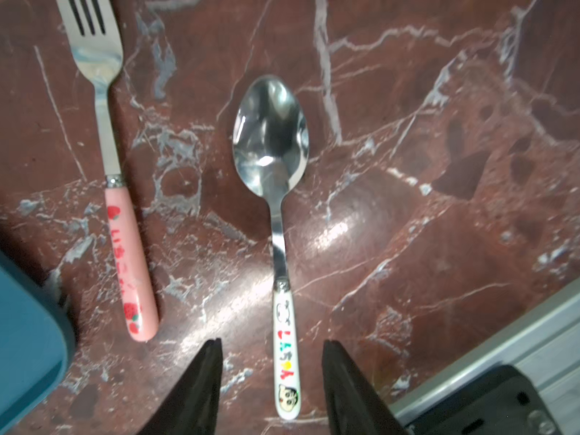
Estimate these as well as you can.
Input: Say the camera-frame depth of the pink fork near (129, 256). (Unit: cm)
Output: 11.9
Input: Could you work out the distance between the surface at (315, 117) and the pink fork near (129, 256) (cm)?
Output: 11.7
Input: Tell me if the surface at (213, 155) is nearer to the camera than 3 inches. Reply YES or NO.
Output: NO
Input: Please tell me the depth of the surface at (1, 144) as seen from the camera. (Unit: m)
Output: 0.111
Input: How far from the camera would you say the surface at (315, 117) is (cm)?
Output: 12.8
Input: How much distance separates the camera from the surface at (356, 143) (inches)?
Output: 5.3
